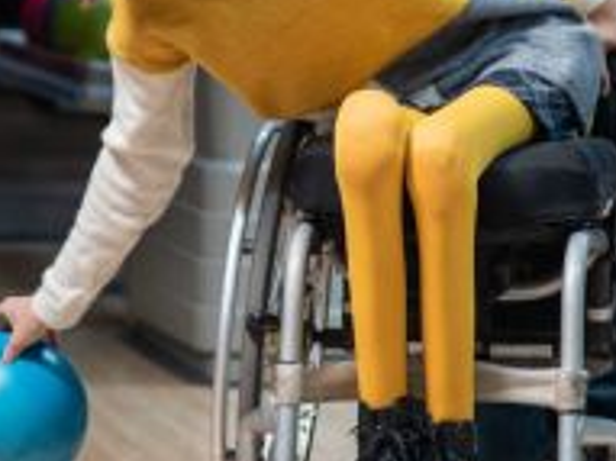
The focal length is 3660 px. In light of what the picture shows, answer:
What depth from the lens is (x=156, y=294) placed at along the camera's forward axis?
6.65 meters

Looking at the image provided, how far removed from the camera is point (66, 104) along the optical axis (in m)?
6.88

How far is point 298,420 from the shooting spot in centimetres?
447

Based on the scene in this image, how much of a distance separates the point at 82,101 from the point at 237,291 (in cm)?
233

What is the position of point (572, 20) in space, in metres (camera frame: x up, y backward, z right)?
(0.26, -4.58, 0.33)

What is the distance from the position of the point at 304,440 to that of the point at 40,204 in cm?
378

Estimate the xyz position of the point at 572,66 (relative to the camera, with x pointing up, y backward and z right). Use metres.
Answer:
(0.20, -4.51, 0.32)

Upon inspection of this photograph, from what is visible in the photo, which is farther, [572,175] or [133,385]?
[133,385]

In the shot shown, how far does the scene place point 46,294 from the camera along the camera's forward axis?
4.63 metres

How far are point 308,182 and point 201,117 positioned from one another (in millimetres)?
1960

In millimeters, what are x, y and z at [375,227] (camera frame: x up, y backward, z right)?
(4, -4314, 79)

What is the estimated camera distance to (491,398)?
4.46 meters

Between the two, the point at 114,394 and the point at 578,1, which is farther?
the point at 114,394

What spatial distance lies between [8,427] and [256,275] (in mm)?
396

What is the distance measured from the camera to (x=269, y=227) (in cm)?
452

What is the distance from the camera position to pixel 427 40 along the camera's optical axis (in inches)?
177

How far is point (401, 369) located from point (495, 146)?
0.29 meters

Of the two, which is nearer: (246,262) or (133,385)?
(246,262)

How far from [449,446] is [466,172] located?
1.09 feet

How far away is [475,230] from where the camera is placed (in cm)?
438

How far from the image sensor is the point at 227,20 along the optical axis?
4.39 m
